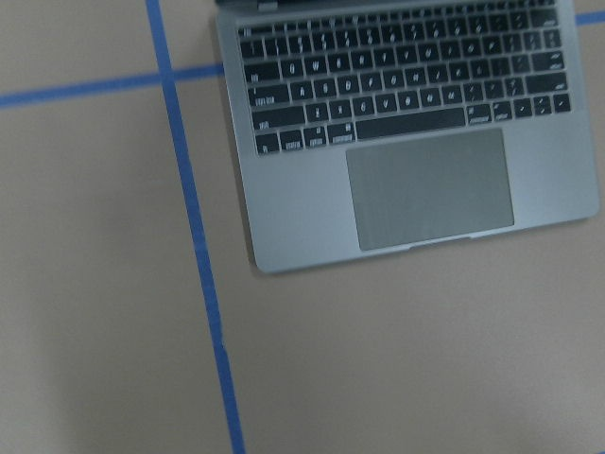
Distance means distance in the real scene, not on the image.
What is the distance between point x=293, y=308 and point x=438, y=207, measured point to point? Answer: Approx. 146 mm.
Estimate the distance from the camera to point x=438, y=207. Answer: Approx. 366 mm.
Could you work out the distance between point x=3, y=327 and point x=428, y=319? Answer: Approx. 334 mm.
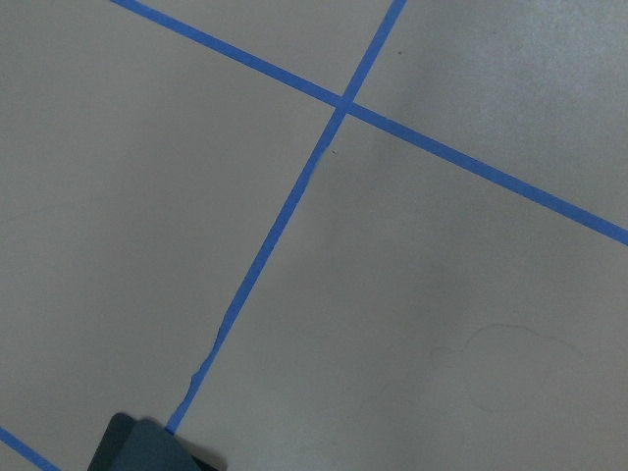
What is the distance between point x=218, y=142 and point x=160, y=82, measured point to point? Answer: Approx. 78 mm.
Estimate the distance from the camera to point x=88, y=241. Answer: Approx. 402 mm.
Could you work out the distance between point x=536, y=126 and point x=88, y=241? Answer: Approx. 385 mm.
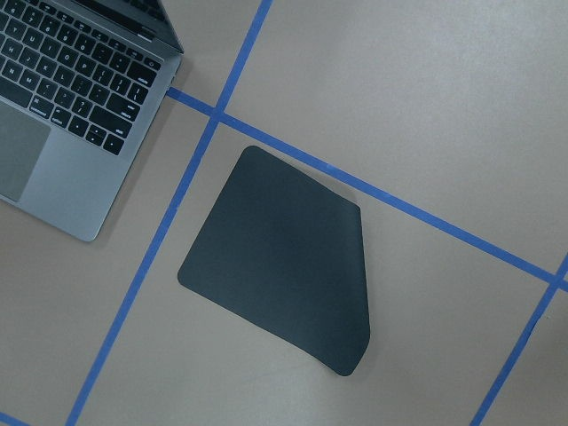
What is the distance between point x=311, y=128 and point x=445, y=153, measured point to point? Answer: Approx. 138 mm.
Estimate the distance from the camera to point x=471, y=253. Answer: Approx. 425 mm.
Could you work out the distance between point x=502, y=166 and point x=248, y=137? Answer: Approx. 261 mm.
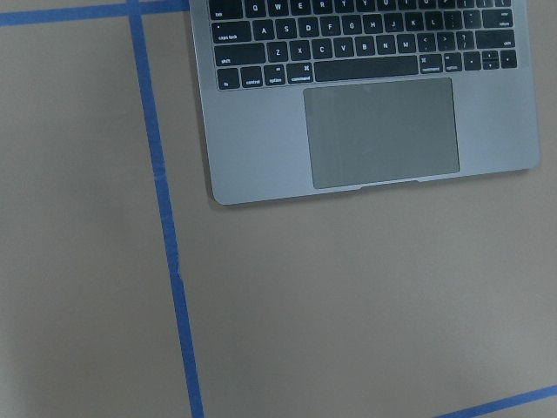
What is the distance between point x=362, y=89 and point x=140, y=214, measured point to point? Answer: Approx. 214 mm.
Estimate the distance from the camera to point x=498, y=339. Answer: Approx. 385 mm.
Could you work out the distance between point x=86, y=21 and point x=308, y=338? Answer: Approx. 317 mm.
